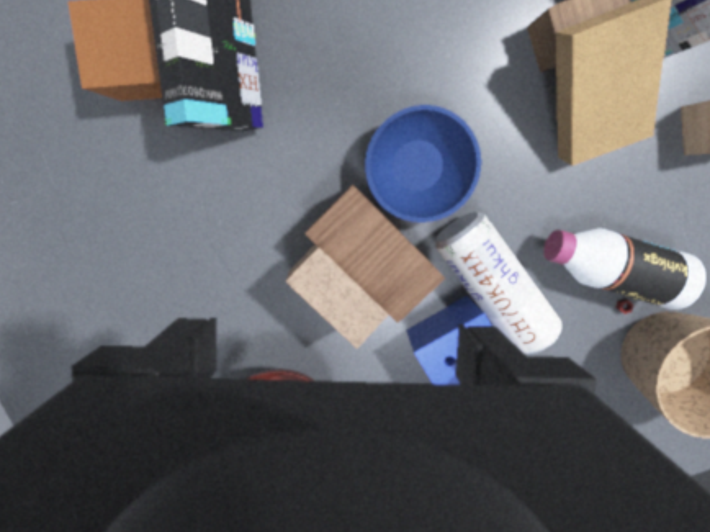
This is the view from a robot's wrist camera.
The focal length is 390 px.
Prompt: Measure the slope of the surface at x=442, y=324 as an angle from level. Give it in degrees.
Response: 90

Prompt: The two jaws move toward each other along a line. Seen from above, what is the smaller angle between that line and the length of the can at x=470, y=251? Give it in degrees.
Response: 51

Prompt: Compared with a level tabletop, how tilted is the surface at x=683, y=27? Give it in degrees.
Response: 90

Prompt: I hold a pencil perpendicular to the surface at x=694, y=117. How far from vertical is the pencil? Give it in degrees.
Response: 90

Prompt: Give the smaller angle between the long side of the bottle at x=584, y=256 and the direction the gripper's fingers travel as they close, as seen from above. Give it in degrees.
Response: 14

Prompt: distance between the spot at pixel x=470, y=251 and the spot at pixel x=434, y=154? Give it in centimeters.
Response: 10

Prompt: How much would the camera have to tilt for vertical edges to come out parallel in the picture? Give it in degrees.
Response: 77

